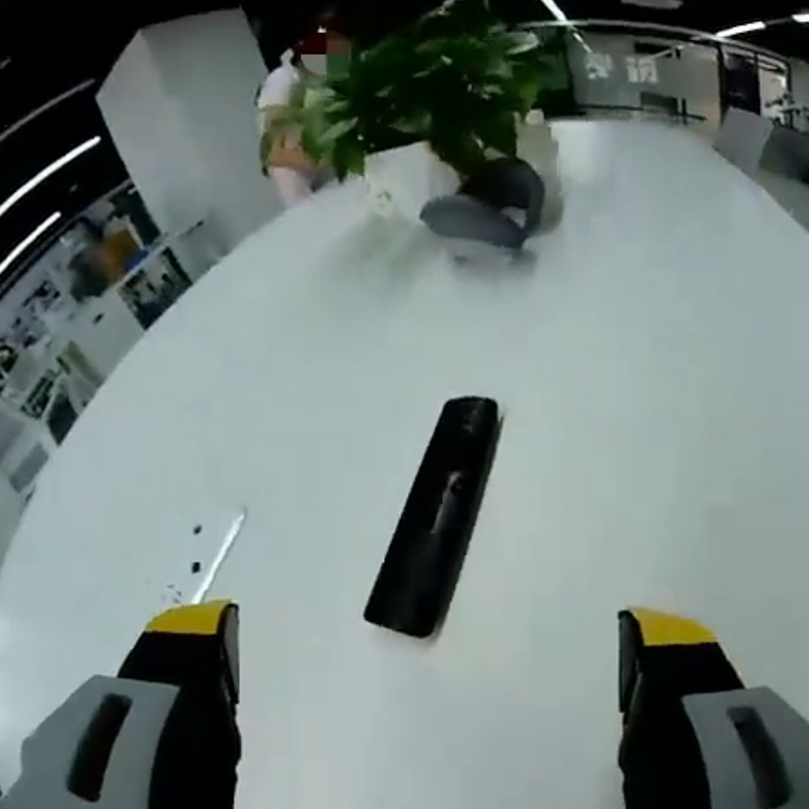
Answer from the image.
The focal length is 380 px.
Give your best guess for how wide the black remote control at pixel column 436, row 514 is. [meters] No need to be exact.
0.04

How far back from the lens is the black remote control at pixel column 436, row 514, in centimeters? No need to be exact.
21

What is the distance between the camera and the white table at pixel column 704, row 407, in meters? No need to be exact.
0.21

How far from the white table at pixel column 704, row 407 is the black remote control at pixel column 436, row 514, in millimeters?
192

